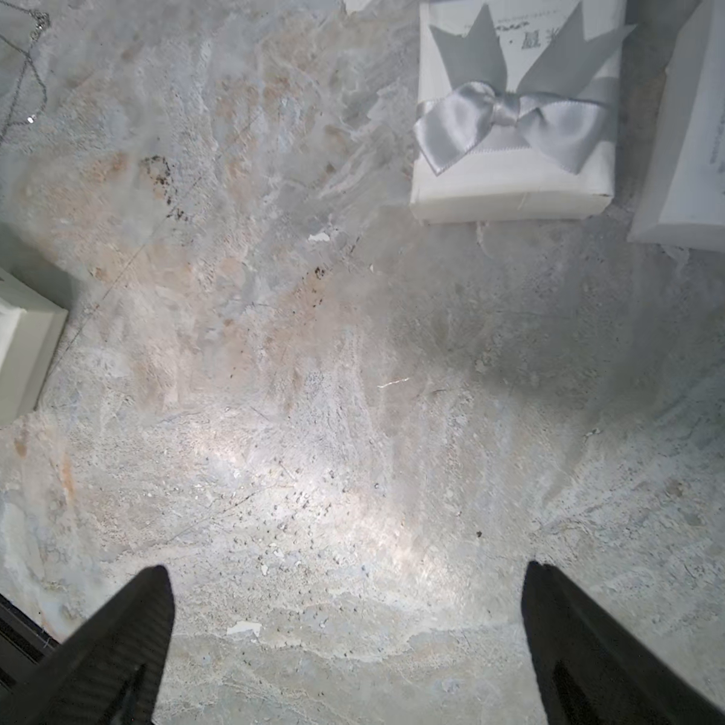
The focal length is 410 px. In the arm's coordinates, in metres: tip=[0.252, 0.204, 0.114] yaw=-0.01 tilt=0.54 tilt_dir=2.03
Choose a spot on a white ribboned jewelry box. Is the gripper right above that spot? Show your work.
White ribboned jewelry box: at (499, 185)
Where the gripper would land: (399, 470)
Offset right in the image: about 0.042 m
Offset up in the image: about 0.113 m
Image right, in the arm's axes = (cos(yaw), sin(yaw)) = (cos(-0.01), sin(-0.01)) = (1.000, -0.010)
Image up, in the arm's axes = (-sin(yaw), cos(yaw)) = (0.010, 1.000)
Move = offset right * image right + offset up * image up = 0.042 * (1.000, -0.010) + 0.113 * (0.010, 1.000) = (0.043, 0.113) m
Target = tip + move = (0.252, 0.204) + (0.043, 0.113) = (0.295, 0.317) m
Distance to move = sqrt(0.043^2 + 0.113^2) = 0.121 m
Lined up (within 0.02 m)? 0.121 >= 0.02, so no
